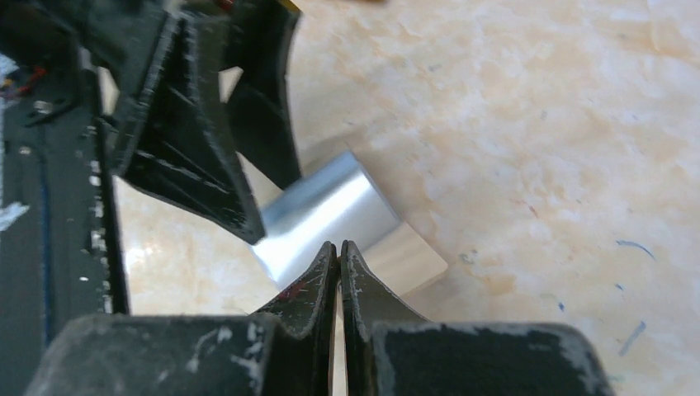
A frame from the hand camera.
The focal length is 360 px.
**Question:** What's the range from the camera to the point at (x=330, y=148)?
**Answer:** 291 millimeters

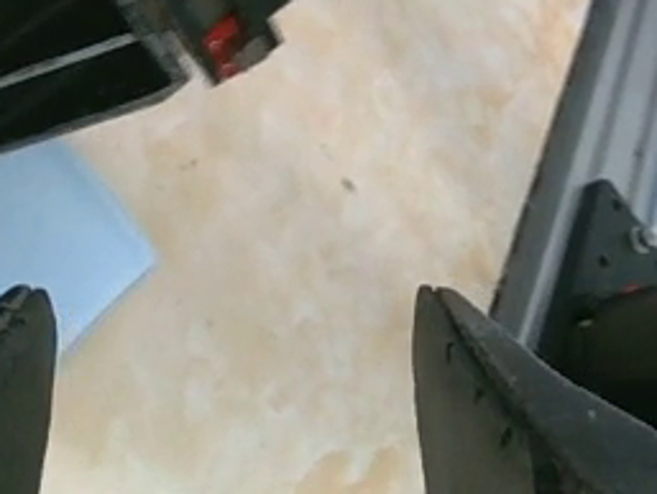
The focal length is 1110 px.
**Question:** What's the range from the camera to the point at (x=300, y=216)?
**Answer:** 374 millimeters

